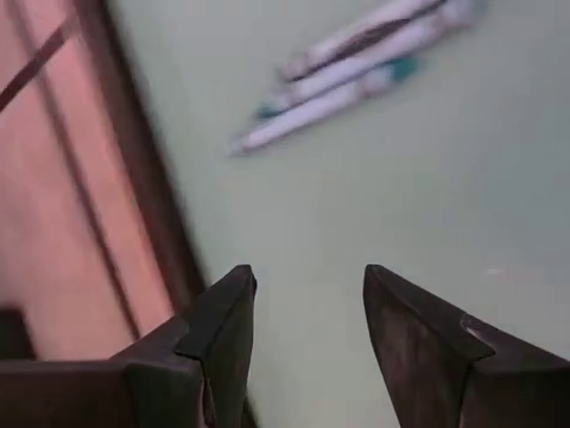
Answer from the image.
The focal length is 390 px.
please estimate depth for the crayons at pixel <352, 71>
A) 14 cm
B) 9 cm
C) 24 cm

A)

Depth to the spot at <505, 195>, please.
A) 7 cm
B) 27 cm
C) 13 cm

C)

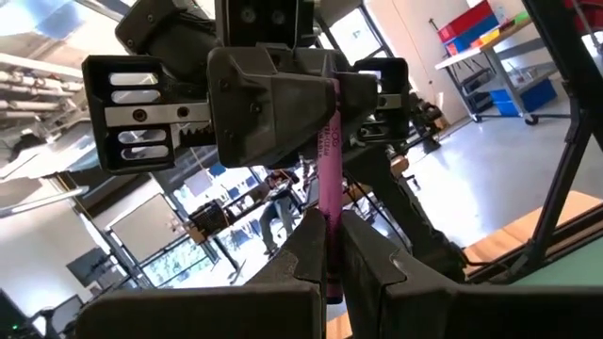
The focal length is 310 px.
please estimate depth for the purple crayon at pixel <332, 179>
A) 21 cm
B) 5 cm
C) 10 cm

C)

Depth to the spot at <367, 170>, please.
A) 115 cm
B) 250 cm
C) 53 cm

C)

